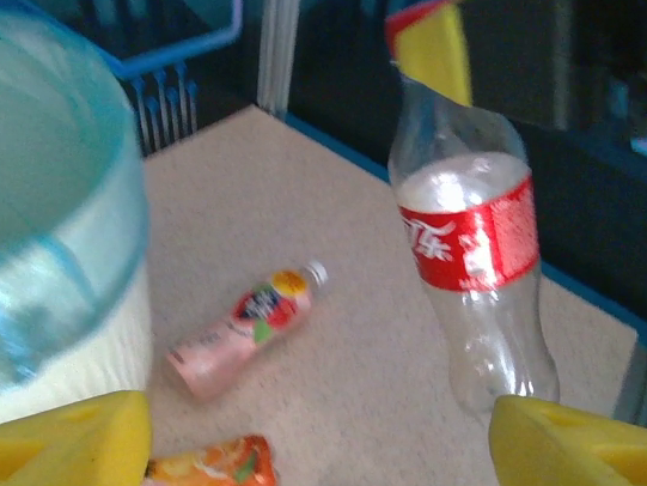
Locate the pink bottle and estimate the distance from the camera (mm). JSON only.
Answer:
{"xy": [246, 326], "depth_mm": 467}

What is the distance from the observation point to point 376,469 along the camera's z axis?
17.69 inches

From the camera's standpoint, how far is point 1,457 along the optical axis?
69 millimetres

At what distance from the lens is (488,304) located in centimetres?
23.0

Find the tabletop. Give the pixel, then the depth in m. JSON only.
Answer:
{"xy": [324, 200], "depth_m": 0.707}

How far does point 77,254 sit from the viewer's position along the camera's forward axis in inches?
9.07

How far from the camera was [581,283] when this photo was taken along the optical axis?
684 millimetres

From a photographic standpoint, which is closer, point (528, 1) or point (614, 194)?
point (528, 1)

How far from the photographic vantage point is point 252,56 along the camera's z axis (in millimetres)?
779

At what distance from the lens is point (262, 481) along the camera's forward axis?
37.2 centimetres

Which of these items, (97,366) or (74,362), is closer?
(74,362)

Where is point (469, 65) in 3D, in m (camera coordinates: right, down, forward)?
(0.051, -0.062, 0.164)

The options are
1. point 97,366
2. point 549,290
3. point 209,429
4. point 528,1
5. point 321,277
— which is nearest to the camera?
point 528,1

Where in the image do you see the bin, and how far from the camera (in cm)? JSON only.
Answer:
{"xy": [86, 369], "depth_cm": 30.3}

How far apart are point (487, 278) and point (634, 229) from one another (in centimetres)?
50.3

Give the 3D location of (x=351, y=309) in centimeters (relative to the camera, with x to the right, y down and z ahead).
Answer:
(3.4, 8.2, 57.6)

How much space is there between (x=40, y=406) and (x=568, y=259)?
0.667 meters

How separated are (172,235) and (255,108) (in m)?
0.343

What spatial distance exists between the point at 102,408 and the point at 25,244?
161 mm

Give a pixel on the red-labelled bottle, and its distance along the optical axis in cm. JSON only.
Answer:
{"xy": [468, 272], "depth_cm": 22.1}

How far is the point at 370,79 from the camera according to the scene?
0.729 metres
